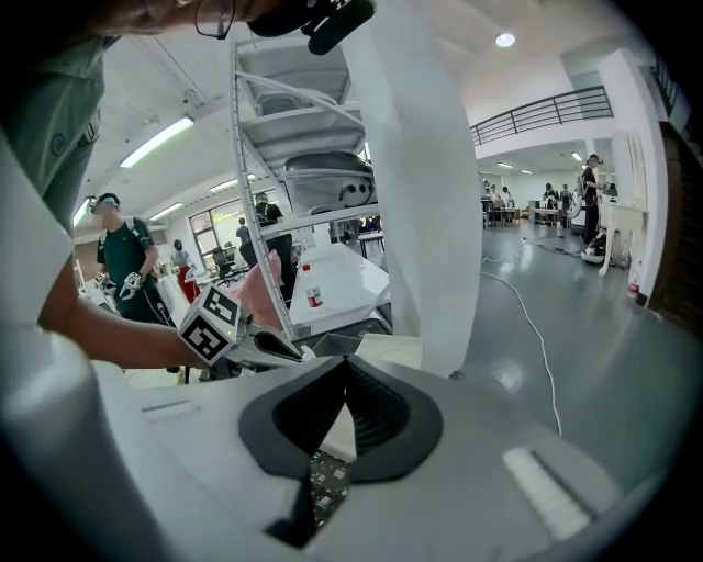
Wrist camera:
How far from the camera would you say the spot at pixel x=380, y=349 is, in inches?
12.8 inches
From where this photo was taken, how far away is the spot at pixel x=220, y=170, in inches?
110.8 inches
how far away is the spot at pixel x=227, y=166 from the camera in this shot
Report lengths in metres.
2.790 metres
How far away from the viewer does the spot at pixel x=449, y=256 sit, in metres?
0.393 metres
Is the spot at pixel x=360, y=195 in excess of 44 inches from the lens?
no
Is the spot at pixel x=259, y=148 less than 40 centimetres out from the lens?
no
